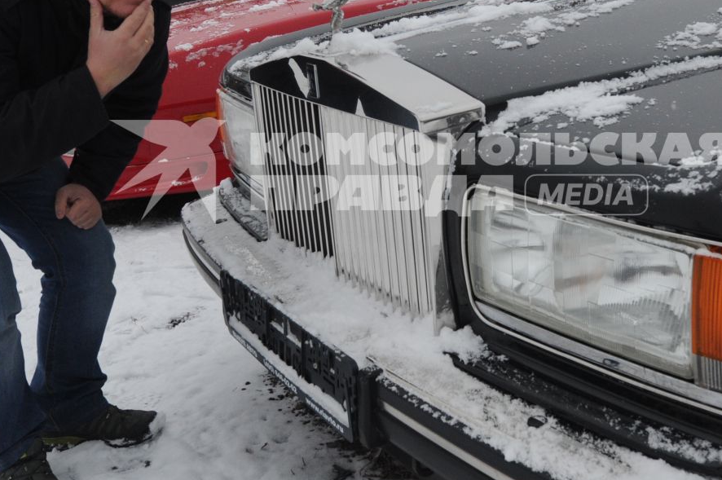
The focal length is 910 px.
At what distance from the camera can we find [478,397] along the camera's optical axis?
1672 millimetres

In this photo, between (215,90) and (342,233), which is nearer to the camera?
(342,233)

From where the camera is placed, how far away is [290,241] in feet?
8.21

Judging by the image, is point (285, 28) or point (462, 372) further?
point (285, 28)

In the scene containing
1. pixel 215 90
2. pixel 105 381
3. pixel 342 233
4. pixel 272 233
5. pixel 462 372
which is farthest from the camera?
pixel 215 90

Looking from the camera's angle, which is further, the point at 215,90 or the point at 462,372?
the point at 215,90

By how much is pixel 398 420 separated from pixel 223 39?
299cm

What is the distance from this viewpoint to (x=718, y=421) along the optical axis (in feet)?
4.71

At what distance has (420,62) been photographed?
79.5 inches

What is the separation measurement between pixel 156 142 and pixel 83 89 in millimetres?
2625

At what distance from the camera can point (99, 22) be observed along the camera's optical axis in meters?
2.13

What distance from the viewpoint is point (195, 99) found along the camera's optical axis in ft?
14.3

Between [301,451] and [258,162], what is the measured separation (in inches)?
34.2

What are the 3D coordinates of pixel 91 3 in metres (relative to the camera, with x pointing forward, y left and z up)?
(2.15, 0.63, 0.56)

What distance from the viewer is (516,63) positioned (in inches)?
76.4

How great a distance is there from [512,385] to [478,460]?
0.48 feet

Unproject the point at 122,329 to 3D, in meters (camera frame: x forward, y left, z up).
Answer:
(3.68, 0.93, -0.35)

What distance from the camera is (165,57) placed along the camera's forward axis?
2554mm

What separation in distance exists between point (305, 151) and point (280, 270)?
0.33 m

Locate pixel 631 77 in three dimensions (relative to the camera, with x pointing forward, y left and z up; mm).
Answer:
(1769, -539, 323)

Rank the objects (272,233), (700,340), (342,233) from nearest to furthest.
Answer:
(700,340), (342,233), (272,233)

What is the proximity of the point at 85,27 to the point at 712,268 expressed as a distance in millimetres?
1653

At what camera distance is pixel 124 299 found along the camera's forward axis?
12.9ft
